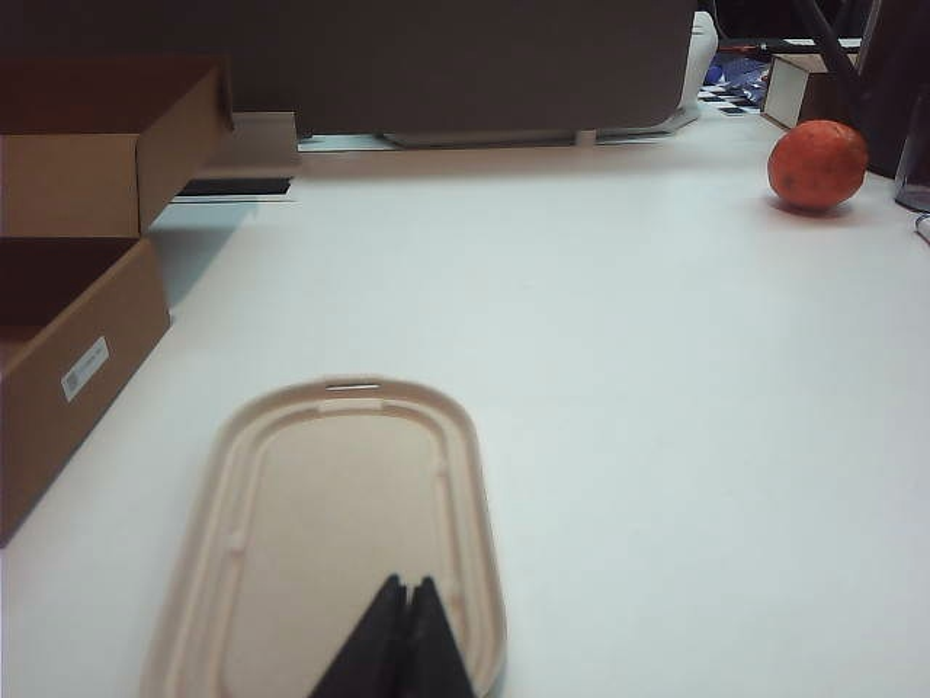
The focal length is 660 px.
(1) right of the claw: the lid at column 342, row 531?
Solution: No
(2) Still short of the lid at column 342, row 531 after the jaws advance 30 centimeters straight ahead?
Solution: No
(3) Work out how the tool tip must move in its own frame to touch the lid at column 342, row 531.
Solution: 5.0 centimeters to the left / 13.4 centimeters down / 13.7 centimeters forward
